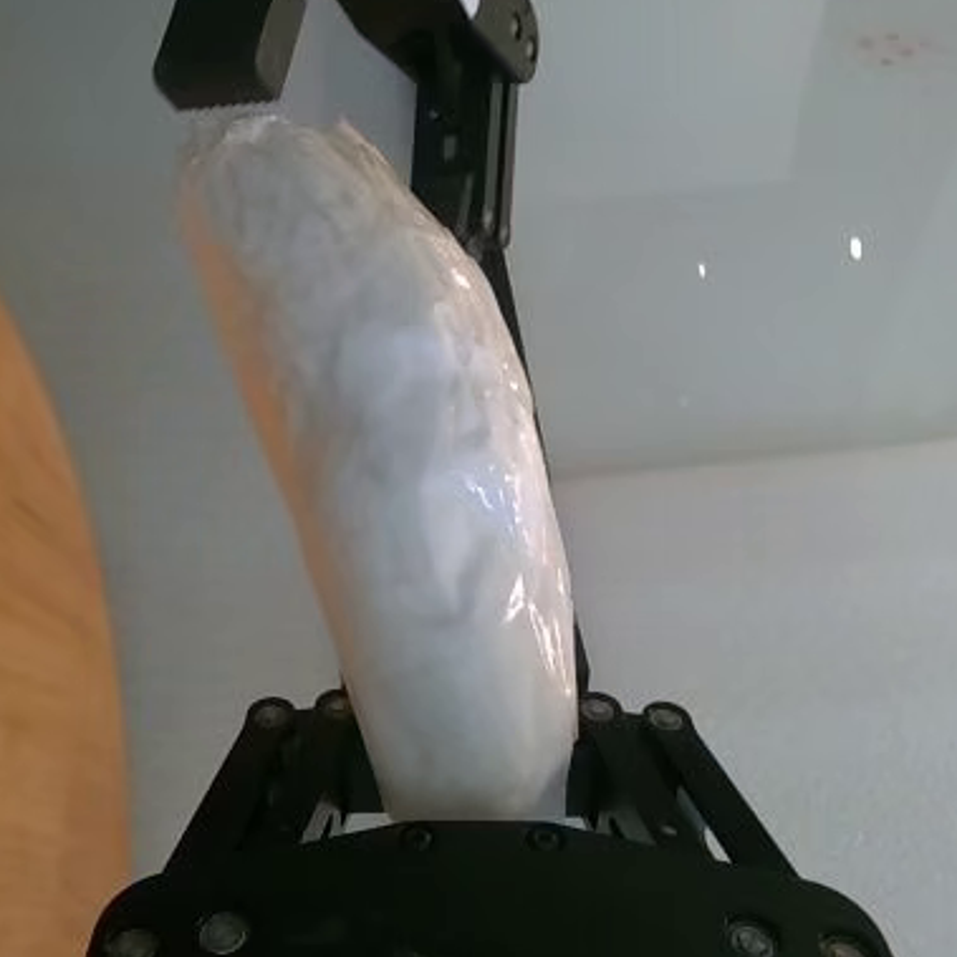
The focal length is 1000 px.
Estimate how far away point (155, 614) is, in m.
0.74
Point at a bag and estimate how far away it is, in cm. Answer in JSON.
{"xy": [397, 493], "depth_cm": 13.3}
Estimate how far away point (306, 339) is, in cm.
14.4
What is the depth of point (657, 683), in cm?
64.1
